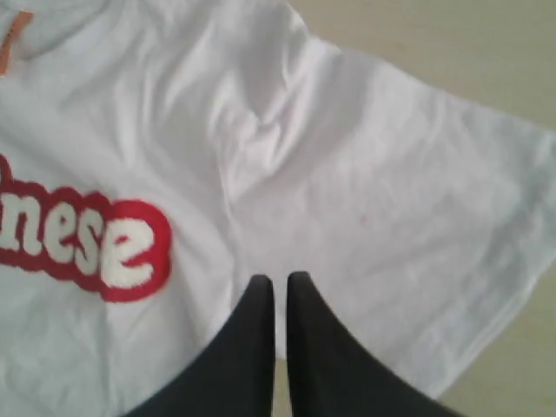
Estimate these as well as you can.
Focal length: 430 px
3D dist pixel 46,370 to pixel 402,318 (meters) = 0.253
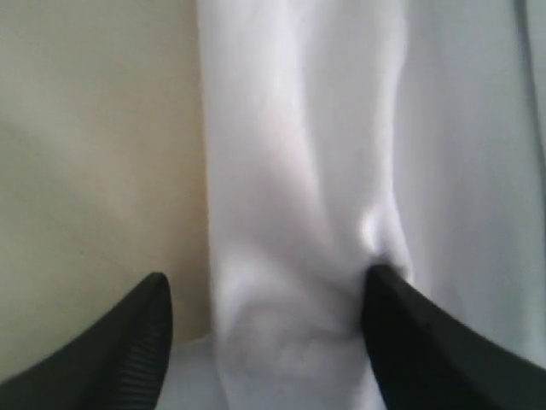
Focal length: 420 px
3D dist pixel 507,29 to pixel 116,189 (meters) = 0.115
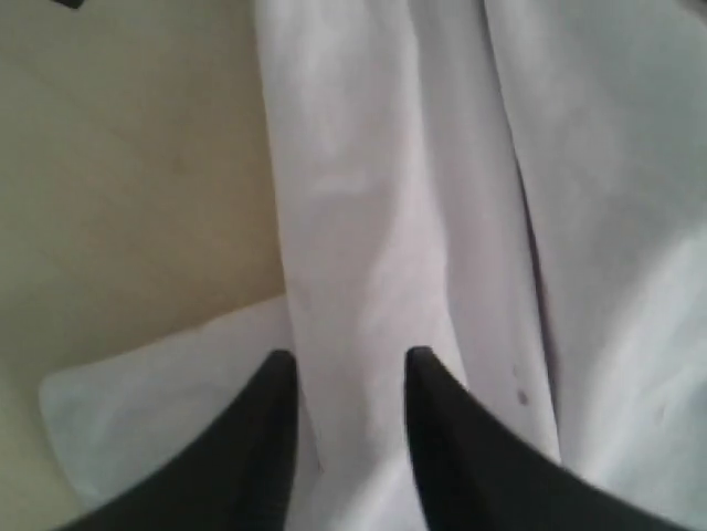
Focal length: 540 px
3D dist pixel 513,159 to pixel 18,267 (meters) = 0.191
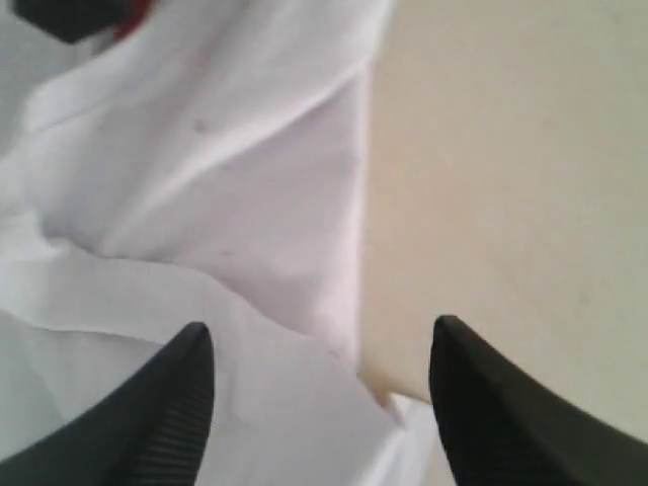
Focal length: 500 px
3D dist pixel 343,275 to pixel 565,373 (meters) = 0.156
